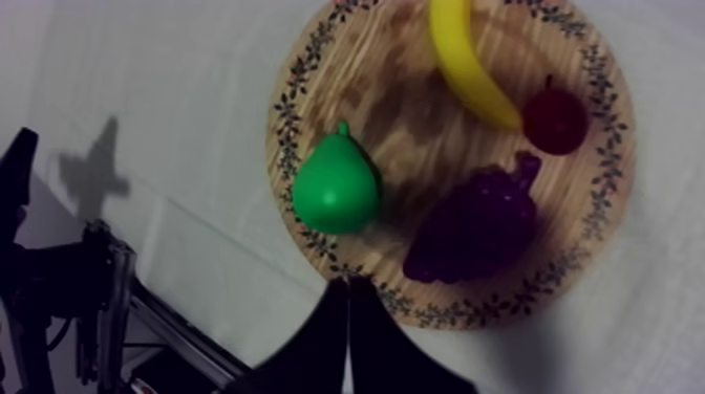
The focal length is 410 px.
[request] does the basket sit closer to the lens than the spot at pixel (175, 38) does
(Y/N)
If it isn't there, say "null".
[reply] null
